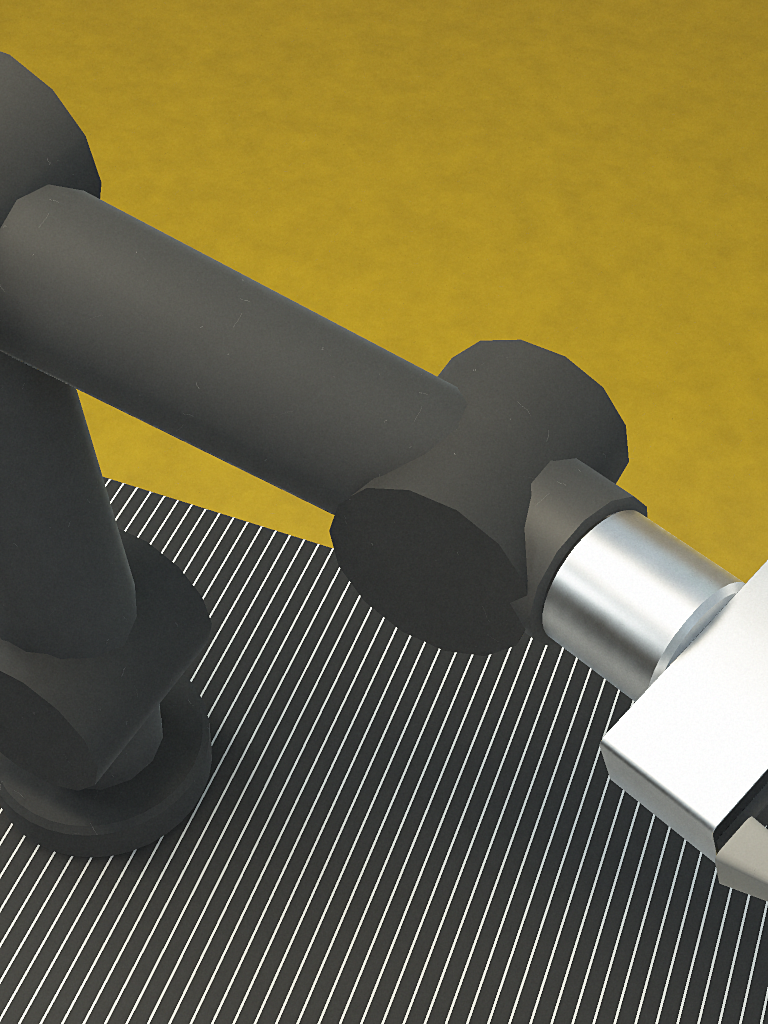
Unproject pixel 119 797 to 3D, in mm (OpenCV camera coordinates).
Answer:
(-160, 173, 903)

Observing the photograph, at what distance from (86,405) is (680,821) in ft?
5.984

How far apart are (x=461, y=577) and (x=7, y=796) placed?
14.74 inches

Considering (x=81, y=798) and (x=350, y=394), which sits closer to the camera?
(x=350, y=394)

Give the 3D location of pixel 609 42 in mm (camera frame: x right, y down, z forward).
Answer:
(461, -961, 3048)

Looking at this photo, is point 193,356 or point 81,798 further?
point 81,798

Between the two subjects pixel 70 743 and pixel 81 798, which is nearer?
pixel 70 743

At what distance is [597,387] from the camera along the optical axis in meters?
0.714

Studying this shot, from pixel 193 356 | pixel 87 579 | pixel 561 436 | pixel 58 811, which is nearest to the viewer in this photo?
pixel 193 356

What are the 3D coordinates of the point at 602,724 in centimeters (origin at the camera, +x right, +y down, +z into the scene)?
(14.5, 14.1, 99.0)

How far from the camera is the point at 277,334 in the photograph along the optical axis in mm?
658

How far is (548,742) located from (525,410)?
354 mm

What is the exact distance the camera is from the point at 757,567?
84.26 inches

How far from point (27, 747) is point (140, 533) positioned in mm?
265

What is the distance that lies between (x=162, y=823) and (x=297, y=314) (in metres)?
0.380

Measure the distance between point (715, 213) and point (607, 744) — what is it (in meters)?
2.221

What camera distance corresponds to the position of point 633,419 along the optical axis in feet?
7.647

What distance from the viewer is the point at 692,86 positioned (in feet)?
9.683

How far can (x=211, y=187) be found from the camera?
268.7 centimetres

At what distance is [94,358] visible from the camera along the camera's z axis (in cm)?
64.5

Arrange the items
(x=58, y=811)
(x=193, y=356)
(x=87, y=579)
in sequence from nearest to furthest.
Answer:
1. (x=193, y=356)
2. (x=87, y=579)
3. (x=58, y=811)

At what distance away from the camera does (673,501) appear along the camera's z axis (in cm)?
221.9

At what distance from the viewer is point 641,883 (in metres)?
0.914
